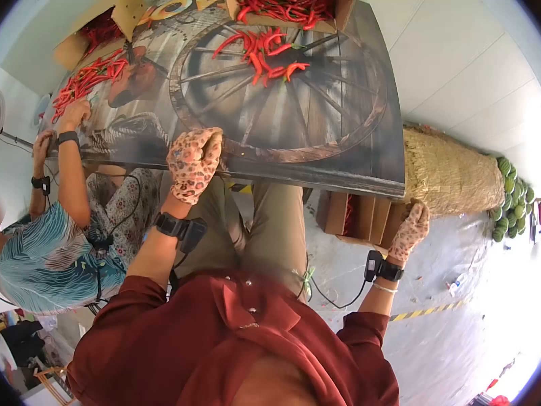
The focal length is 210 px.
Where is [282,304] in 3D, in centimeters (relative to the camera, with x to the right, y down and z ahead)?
(1.7, 13.6, 25.6)

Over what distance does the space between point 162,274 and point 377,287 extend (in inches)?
17.12

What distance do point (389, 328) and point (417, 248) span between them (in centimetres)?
55.8

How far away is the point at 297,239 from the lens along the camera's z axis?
50.0cm

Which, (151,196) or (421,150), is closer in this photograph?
(151,196)

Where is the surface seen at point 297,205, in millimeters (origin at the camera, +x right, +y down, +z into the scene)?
(65, 6, 504)

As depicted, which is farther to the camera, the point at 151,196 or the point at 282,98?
the point at 151,196

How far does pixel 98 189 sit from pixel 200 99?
63.5cm

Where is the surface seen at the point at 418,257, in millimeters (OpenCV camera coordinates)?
(941, 355, 1044)

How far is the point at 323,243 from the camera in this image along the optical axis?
1062 mm

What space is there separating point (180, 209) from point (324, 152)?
0.273 metres

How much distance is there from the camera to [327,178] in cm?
35.4

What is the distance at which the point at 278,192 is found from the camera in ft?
1.626

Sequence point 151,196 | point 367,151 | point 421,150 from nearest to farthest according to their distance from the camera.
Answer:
1. point 367,151
2. point 151,196
3. point 421,150

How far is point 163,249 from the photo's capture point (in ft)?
1.103

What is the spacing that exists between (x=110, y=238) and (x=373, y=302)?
2.357 ft

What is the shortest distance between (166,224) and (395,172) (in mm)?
437

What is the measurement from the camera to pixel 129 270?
12.00 inches

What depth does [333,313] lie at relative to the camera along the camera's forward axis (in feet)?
3.357

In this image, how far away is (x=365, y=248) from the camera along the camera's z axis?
1044 millimetres

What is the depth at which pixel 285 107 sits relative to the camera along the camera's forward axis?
0.363 m

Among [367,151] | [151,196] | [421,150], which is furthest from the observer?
[421,150]
